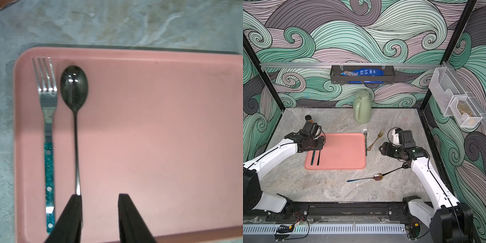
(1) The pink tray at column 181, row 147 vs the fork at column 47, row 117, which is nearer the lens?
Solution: the fork
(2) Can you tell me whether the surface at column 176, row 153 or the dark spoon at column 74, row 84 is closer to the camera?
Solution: the dark spoon at column 74, row 84
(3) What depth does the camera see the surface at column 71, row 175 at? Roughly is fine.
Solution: 18 centimeters
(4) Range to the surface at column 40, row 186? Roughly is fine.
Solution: 17 centimeters
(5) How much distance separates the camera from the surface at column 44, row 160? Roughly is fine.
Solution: 17 centimeters
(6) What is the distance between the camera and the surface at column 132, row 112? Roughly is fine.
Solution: 21 centimeters
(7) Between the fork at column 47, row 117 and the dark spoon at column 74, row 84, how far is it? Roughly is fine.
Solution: 6 centimeters
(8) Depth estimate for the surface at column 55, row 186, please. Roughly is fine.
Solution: 18 centimeters
